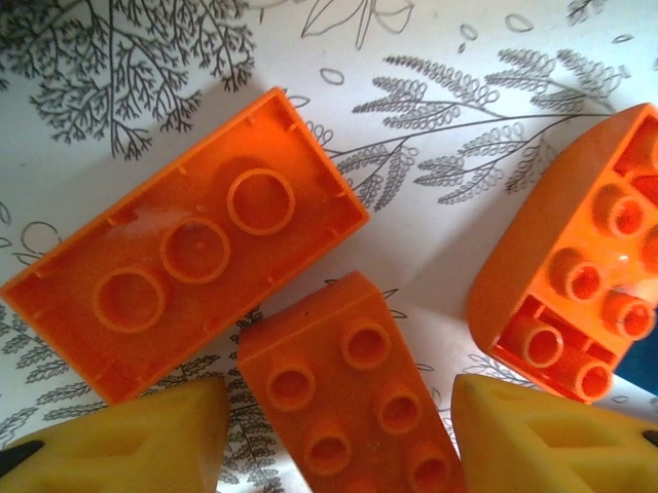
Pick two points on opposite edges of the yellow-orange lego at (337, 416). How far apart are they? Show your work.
Physical size ≈ 3.0 cm
Endpoints: (284, 443), (419, 376)
Size in the image = sqrt((419 - 284)^2 + (443 - 376)^2) = 151 px
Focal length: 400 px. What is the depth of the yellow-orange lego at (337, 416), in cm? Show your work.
Depth = focal length * physical size / size in the image = 400 * 3.0 / 151 = 7.9 cm
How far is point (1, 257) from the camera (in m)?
0.083
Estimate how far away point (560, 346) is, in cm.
8.3
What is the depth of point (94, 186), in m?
0.085
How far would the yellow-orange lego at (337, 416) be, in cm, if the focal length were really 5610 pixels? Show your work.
Depth = focal length * physical size / size in the image = 5610 * 3.0 / 151 = 111.5 cm
